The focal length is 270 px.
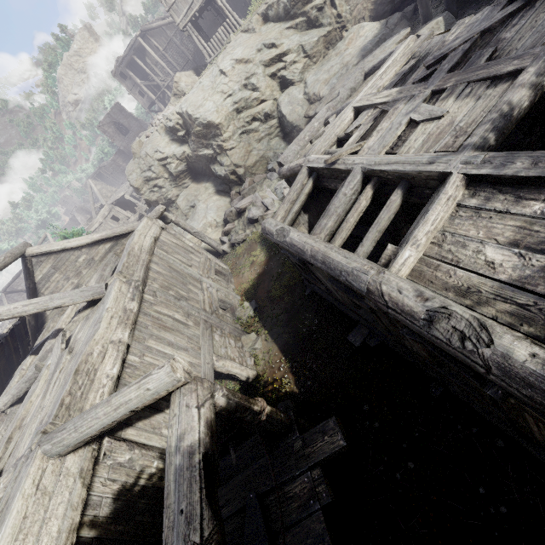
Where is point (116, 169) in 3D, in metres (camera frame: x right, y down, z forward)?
(-31.47, -20.66, 54.88)

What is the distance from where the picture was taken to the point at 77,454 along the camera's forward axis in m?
4.22

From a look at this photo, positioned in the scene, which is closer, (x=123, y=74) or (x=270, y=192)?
(x=270, y=192)

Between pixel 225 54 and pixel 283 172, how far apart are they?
40.5 feet

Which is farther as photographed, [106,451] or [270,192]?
[270,192]

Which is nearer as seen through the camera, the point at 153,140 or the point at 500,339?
the point at 500,339

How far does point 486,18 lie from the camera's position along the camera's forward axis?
5.79 m

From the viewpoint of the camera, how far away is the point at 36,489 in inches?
146

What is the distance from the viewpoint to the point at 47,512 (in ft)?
11.9

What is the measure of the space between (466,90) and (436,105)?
484 millimetres

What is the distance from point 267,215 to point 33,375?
11069mm

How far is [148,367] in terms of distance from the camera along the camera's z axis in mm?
6504

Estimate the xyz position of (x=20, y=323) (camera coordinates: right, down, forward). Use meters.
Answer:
(-11.00, 2.21, 11.88)

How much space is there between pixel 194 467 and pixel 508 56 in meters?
7.87

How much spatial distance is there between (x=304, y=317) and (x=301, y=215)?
3.48 m

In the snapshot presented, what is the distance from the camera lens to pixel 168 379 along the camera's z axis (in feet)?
12.4

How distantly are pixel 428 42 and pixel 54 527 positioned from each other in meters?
12.3

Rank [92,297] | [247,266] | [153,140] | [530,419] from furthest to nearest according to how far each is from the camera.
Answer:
[153,140] → [247,266] → [92,297] → [530,419]

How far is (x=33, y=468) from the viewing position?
12.6 feet

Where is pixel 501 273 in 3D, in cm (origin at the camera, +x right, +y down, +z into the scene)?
(263, 1, 314)

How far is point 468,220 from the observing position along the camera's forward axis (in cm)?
377

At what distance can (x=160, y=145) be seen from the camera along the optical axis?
19062mm

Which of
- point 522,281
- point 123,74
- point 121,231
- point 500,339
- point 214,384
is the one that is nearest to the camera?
point 500,339
